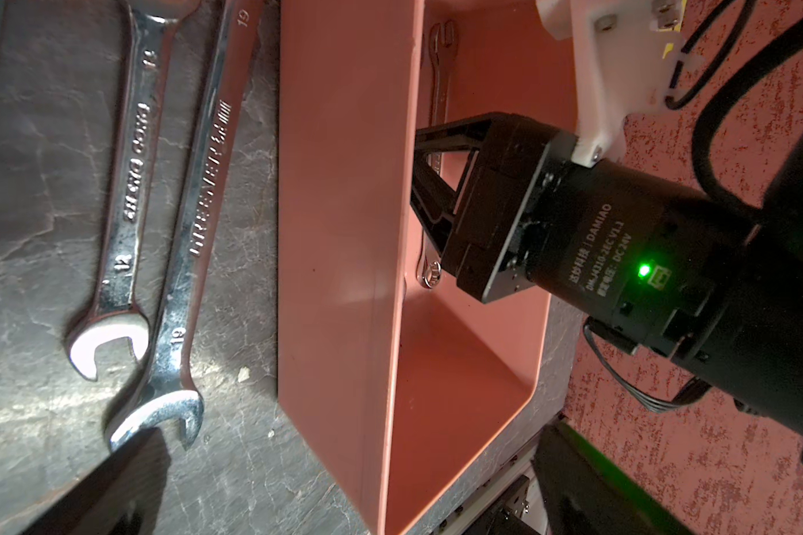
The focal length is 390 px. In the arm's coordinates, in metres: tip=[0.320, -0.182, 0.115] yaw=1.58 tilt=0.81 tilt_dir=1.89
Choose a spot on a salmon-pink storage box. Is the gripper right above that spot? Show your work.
Salmon-pink storage box: at (384, 422)
Spot straight below the gripper: (187, 310)
Gap right in the picture ≈ 0.037 m
Gap up in the picture ≈ -0.027 m
Picture right, in the arm's axes = (cos(yaw), sin(yaw)) = (cos(1.58), sin(1.58)) = (-0.009, 1.000)
Picture up, in the arm's axes = (-sin(yaw), cos(yaw)) = (-1.000, -0.009)
Move = gap right * picture right + gap up * picture up = 0.037 * (-0.009, 1.000) + (-0.027) * (-1.000, -0.009) = (0.027, 0.037) m
New position = tip + move = (0.320, -0.182) + (0.027, 0.037) = (0.347, -0.145) m
Length of the move = sqrt(0.027^2 + 0.037^2) = 0.046 m
Lined up (within 0.02 m)? 0.046 >= 0.02, so no
